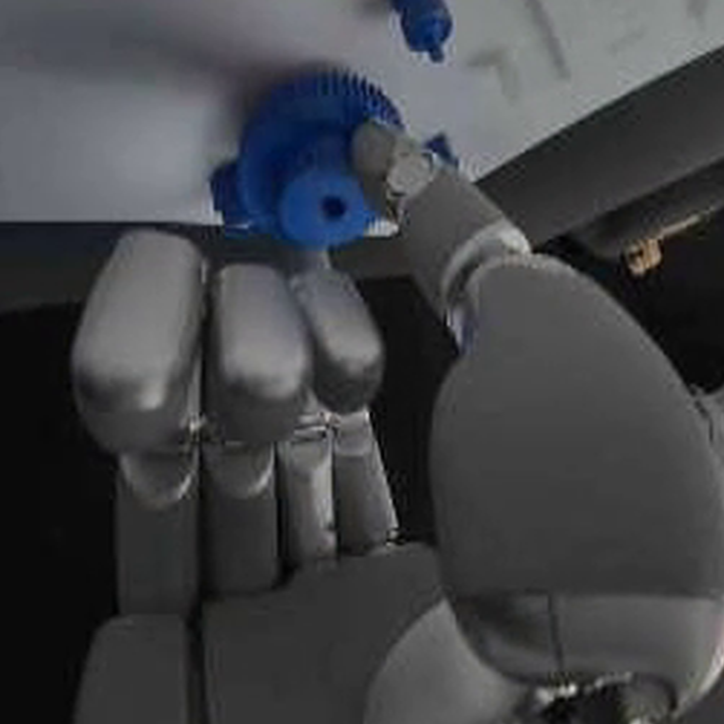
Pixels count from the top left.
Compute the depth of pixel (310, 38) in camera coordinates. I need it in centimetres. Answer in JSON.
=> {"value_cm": 9.5}
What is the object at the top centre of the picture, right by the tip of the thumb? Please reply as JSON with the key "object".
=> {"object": "gear"}
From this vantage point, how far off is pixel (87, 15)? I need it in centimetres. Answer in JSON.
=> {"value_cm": 6.2}
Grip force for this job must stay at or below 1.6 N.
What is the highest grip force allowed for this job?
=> The highest grip force allowed is 1.6 N.
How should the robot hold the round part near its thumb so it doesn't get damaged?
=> Grip gently, without crushing its edges.
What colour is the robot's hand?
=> The robot's hand is grey.
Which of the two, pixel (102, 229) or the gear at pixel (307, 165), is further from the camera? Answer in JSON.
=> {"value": "pixel (102, 229)"}
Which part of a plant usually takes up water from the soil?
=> The roots
